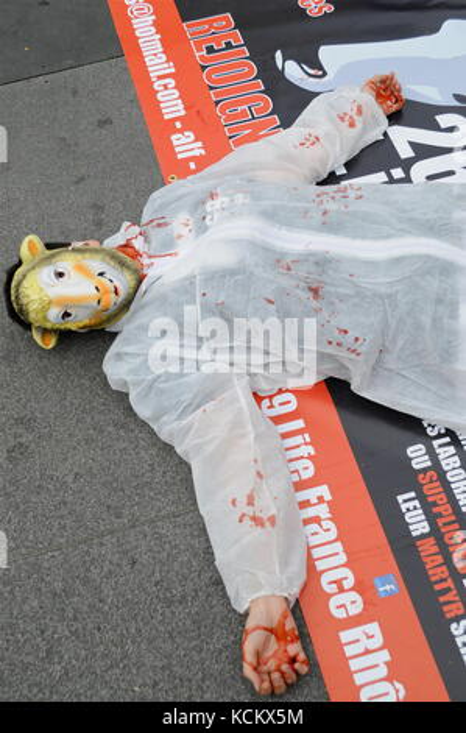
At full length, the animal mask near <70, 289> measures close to twenty-five centimetres.
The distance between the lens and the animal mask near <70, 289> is two hundred twenty-five centimetres.
